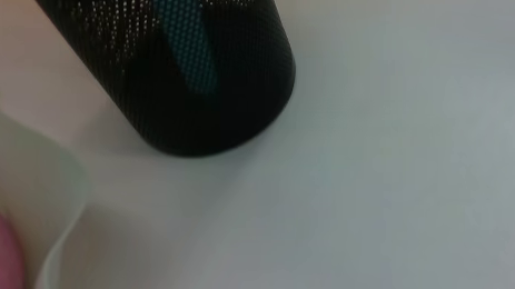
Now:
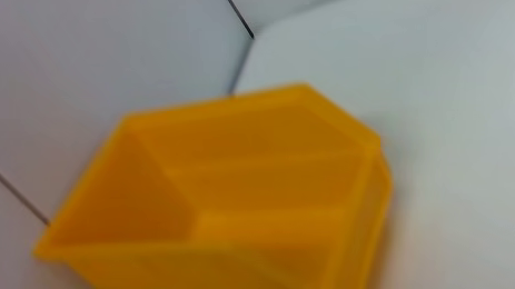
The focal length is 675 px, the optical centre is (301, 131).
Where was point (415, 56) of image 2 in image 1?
out of view
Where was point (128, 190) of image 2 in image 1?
out of view
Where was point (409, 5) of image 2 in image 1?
out of view
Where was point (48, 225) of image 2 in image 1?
out of view
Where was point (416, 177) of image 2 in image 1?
out of view
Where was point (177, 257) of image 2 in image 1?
out of view
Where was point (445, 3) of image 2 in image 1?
out of view
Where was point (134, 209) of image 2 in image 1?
out of view
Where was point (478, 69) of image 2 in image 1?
out of view
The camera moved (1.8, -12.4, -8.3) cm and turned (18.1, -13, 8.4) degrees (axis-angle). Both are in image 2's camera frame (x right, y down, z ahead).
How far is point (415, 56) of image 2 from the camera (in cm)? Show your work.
Same point in image 1: out of view, so can't triangulate
Depth by eye: about 65.3 cm
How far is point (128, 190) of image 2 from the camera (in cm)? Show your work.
Same point in image 1: out of view, so can't triangulate
Depth by eye: about 55.2 cm
